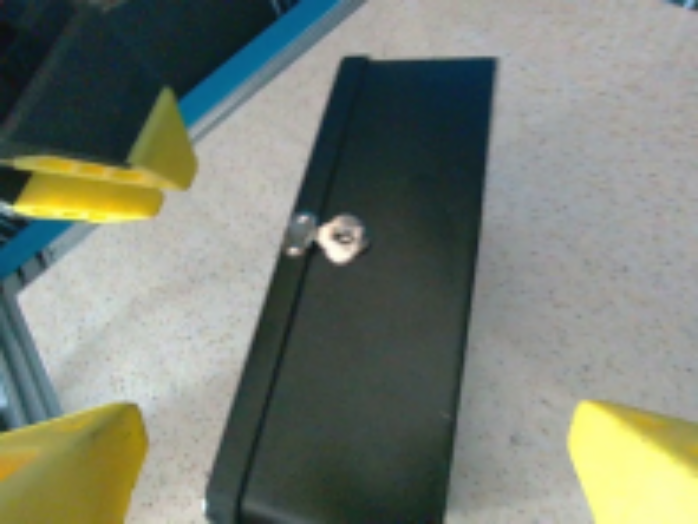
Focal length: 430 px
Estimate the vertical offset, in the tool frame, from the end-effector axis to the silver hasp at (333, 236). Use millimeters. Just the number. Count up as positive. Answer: 1
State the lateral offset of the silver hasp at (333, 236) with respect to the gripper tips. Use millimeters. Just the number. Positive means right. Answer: -10
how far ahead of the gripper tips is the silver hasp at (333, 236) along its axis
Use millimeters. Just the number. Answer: 106
